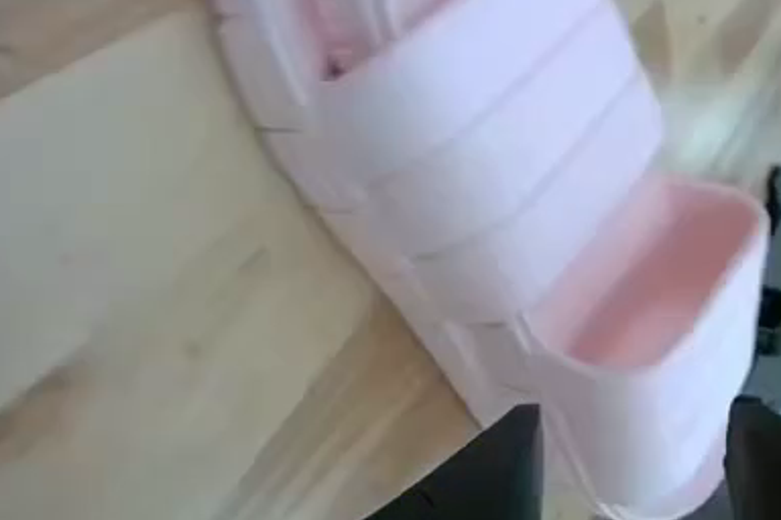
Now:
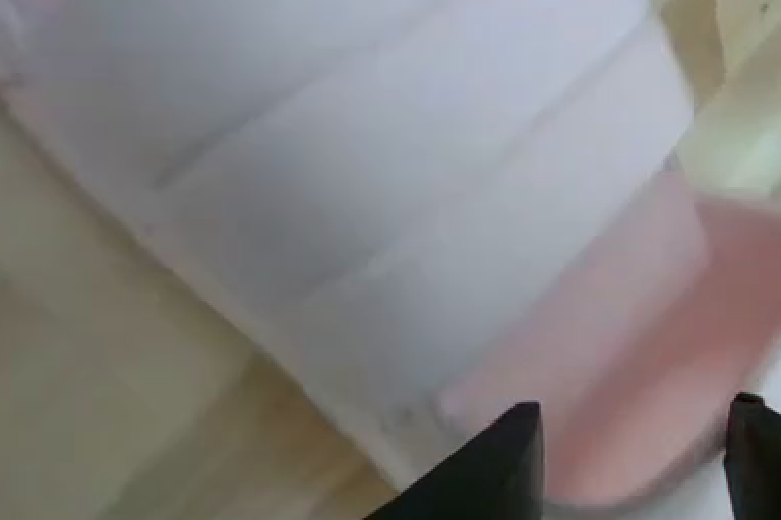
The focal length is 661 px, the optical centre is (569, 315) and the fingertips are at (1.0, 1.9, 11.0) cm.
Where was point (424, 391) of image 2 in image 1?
[513, 311]
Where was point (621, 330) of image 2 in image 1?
[618, 273]
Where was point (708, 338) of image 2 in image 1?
[676, 277]
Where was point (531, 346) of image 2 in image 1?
[571, 283]
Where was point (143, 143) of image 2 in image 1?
[363, 162]
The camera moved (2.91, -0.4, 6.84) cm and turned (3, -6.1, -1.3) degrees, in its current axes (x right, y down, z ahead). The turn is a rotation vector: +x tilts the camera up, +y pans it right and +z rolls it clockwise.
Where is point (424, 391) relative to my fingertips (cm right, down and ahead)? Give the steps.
Match in image 1: (513, 311)
Lens distortion: small
Corrected for the turn = (513, 311) rotated by (-3, 6.1, 1.3) degrees = (583, 345)
Disparity in x = 583 - 424 = 159 px
Pixels from centre = 583 - 569 = 14 px
Depth = (focal length * move right - pixels from centre * move ahead) / disparity = (661 * 2.91 - 14 * 6.84) / 159 = (1923.51 - 95.76) / 159 = 1827.75 / 159 = 11.5 cm
Right of the camera = (x - centre x) * depth / focal length = (424 - 569) * 11.5 / 661 = -2.5 cm
Down from the camera = (y - centre y) * depth / focal length = (391 - 315) * 11.5 / 661 = 1.3 cm
From the fingertips = (right, down, depth) - fingertips = (-2.5, 1.3, 11.5) - (1.0, 1.9, 11.0) = (-3.5, -0.6, 0.5) cm
Between the fingers? maybe
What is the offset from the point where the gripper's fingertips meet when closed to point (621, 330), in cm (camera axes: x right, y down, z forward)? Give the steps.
Match in image 1: (618, 273)
Lens distortion: small
Corrected for the turn = (618, 273) rotated by (-3, 6.1, 1.3) degrees = (690, 309)
Disparity in x = 690 - 621 = 69 px
Pixels from centre = 690 - 569 = 121 px
Depth = (focal length * move right - pixels from centre * move ahead) / disparity = (661 * 2.91 - 121 * 6.84) / 69 = (1923.51 - 827.64) / 69 = 1095.87 / 69 = 15.9 cm
Right of the camera = (x - centre x) * depth / focal length = (621 - 569) * 15.9 / 661 = 1.3 cm
Down from the camera = (y - centre y) * depth / focal length = (330 - 315) * 15.9 / 661 = 0.4 cm
From the fingertips = (right, down, depth) - fingertips = (1.3, 0.4, 15.9) - (1.0, 1.9, 11.0) = (0.3, -1.5, 4.9) cm
Between the fingers? no
